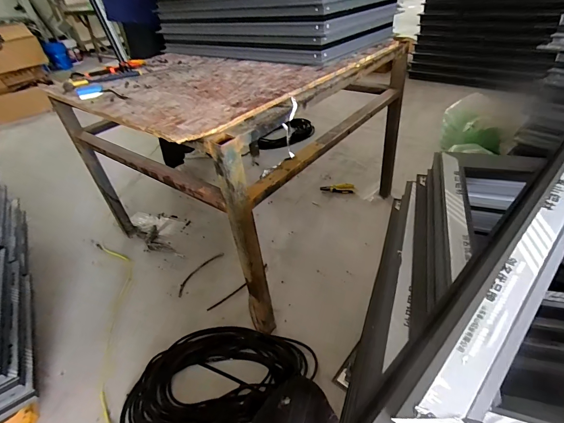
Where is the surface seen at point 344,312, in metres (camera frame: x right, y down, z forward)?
(0.226, 0.364, 1.143)

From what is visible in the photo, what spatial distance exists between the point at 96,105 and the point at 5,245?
0.660m

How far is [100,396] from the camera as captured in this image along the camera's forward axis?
0.966m

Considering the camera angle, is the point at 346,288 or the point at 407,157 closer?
the point at 346,288

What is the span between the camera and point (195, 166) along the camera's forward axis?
196.1cm

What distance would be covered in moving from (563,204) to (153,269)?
1.386 meters

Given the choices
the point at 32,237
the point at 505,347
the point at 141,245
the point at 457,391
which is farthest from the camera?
the point at 32,237

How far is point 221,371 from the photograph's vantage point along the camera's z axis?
1020mm

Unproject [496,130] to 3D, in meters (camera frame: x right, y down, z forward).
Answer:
(1.191, -0.451, 1.748)

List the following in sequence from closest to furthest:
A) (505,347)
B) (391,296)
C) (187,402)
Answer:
1. (505,347)
2. (391,296)
3. (187,402)

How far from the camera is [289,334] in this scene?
1.119 m

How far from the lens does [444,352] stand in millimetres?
227

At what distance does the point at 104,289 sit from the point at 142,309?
8.56 inches

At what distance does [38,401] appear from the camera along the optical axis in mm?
977

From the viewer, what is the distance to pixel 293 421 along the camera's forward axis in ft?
1.583

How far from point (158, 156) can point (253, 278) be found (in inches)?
64.11

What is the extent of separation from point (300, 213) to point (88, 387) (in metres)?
1.084

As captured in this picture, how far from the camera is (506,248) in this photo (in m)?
0.297

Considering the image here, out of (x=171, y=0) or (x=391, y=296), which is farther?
(x=171, y=0)

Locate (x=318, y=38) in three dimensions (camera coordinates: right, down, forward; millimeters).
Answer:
(108, -518, 952)

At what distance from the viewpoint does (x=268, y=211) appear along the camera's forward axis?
5.502 ft

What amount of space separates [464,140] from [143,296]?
175.8cm

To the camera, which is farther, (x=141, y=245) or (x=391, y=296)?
(x=141, y=245)
